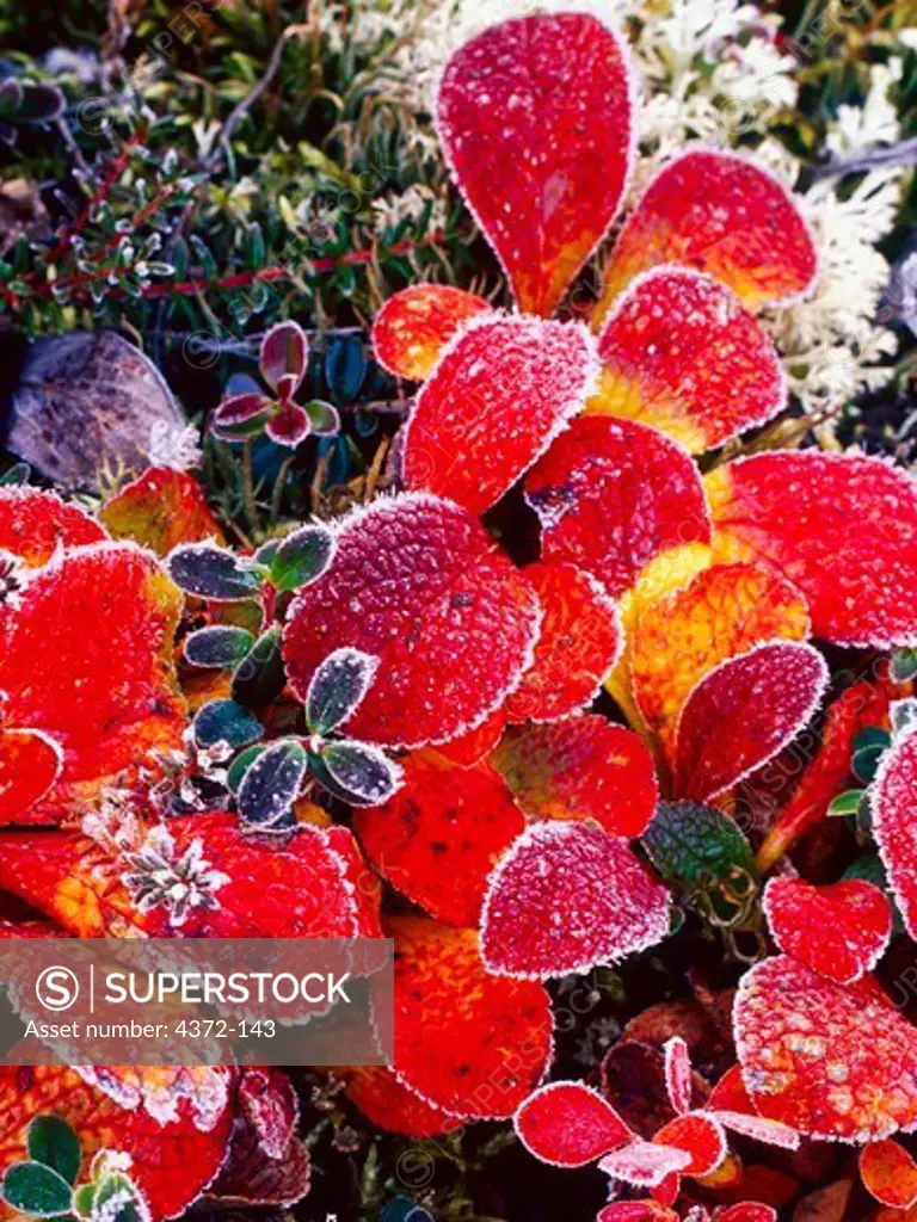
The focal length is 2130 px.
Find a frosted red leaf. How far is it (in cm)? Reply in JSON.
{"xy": [547, 142], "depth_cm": 20.3}
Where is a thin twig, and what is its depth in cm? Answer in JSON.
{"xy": [252, 97], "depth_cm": 22.5}
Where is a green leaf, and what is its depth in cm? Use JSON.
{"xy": [703, 855], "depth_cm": 18.8}
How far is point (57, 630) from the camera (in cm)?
17.2
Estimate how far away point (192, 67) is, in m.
0.239
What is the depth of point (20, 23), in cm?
23.9
